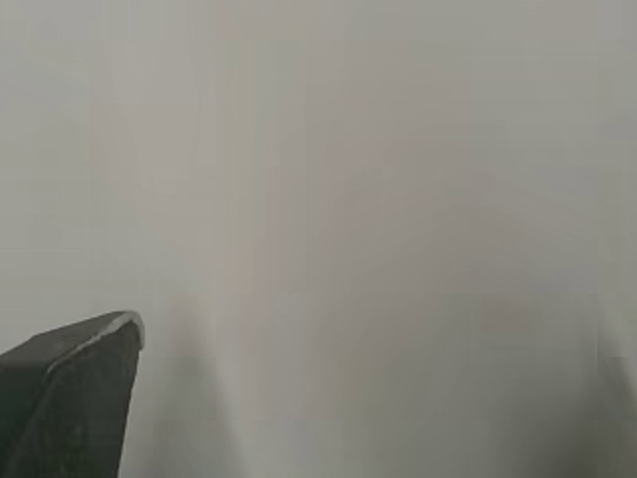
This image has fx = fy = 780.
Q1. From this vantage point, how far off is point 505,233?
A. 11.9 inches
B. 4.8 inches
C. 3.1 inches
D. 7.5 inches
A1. B

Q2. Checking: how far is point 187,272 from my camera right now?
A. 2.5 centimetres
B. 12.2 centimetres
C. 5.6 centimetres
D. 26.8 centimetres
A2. B

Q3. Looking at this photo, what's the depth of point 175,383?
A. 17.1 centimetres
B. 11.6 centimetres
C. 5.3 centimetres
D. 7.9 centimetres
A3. B

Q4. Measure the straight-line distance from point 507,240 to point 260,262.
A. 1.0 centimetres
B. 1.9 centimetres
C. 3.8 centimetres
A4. C

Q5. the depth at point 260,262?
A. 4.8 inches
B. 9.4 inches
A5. A

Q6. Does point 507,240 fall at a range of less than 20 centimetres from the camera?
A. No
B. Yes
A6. B

